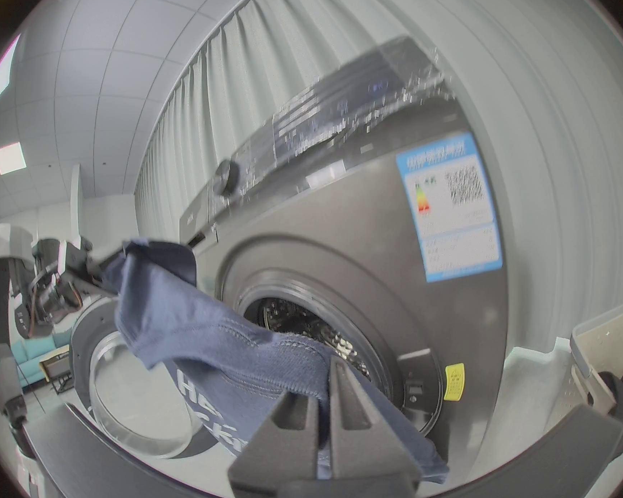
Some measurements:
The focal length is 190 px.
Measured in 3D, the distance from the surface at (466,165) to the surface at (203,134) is 1.59 m.
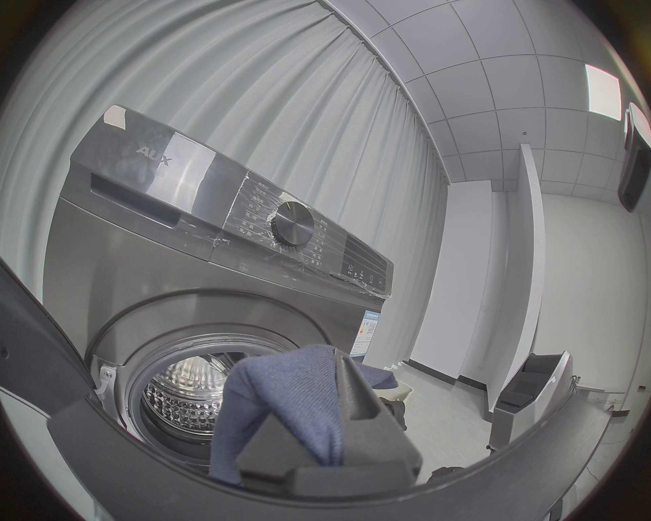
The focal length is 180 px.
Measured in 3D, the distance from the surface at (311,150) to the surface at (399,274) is 1.22 m.
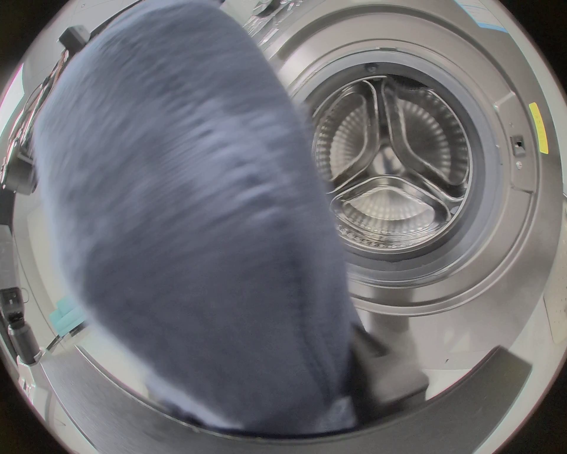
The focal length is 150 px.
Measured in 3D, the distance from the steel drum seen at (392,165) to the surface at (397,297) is 0.34 m.
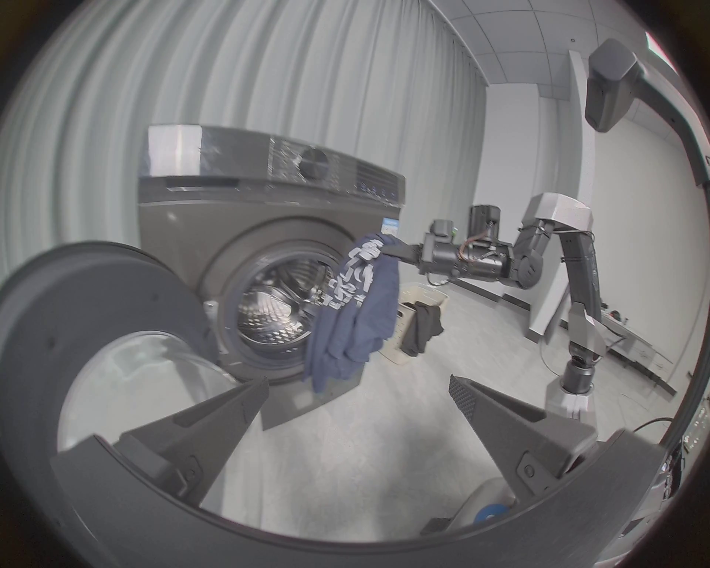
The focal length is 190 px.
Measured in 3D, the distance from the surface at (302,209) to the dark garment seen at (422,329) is 0.69 m.
